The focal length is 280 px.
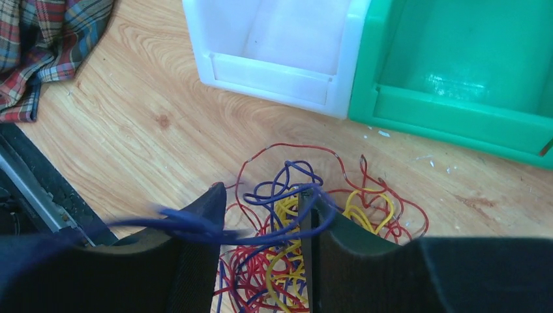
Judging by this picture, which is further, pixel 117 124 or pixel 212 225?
pixel 117 124

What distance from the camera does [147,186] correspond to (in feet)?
0.863

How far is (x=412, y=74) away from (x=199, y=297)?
0.654ft

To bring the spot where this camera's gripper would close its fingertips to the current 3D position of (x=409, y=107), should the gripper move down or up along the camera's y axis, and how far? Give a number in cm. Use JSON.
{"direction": "up", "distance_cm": 4.7}

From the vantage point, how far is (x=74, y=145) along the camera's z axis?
301 millimetres

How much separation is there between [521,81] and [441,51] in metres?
0.053

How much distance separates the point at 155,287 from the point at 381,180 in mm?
174

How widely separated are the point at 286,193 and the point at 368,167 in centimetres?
6.4

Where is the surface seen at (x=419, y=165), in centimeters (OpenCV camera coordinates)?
(10.3, 0.7, 19.7)

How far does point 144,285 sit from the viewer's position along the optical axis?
0.189ft

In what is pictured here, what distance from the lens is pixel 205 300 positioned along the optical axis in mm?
109

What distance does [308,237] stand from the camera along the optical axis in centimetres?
11.5

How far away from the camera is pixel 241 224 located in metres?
0.229

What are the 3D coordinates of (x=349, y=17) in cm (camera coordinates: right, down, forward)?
(4.0, -7.2, 14.6)

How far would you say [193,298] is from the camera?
0.305 feet

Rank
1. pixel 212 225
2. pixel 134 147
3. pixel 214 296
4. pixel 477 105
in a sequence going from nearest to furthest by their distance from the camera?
pixel 212 225 → pixel 477 105 → pixel 214 296 → pixel 134 147

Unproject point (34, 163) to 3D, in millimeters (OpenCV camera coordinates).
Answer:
(-281, 10, 324)

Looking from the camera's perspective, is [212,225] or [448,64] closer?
[212,225]

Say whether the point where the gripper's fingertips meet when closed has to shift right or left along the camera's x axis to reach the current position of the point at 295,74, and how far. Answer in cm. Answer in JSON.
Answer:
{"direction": "right", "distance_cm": 2.0}

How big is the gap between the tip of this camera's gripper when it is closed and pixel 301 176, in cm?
7.7

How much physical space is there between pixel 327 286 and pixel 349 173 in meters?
0.140

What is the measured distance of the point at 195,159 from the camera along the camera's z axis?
0.252 m

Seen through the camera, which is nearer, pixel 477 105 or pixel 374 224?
pixel 477 105

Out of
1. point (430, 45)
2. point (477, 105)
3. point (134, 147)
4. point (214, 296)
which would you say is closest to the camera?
point (477, 105)

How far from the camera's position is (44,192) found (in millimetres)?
321

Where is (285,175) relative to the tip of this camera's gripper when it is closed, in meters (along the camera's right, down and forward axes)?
(0.015, -0.003, 0.076)

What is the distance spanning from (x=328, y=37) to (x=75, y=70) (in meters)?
0.278
